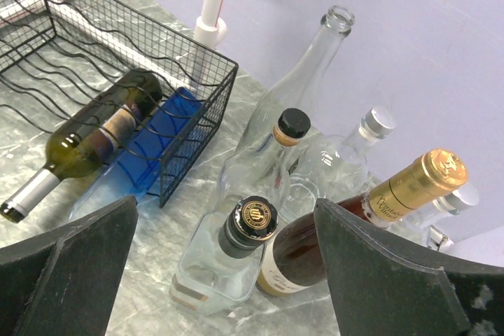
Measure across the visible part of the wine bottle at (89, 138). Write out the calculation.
Actual size ≈ 28.8 cm
Edge pixels: (3, 215), (156, 79)
Size in the image = sqrt((156 - 3)^2 + (215 - 79)^2) = 205 px
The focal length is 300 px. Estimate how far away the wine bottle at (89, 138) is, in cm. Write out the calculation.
Depth = focal length * actual size / size in the image = 300 * 28.8 / 205 = 42.1 cm
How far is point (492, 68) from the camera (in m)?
0.40
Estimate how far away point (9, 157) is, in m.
0.45
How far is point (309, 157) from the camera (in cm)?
42.5
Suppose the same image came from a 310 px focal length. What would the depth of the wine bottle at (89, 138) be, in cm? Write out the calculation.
Depth = focal length * actual size / size in the image = 310 * 28.8 / 205 = 43.6 cm
